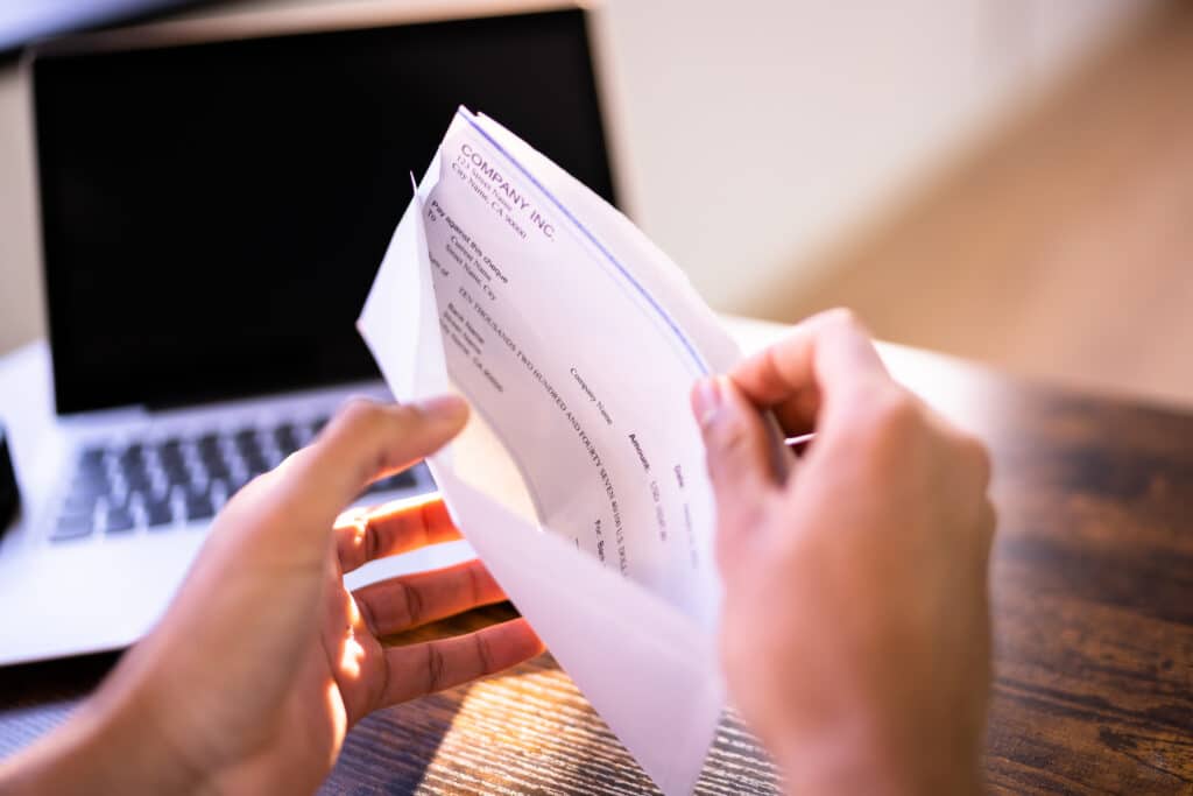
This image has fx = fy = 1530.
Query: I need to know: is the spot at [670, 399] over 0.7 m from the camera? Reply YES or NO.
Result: NO
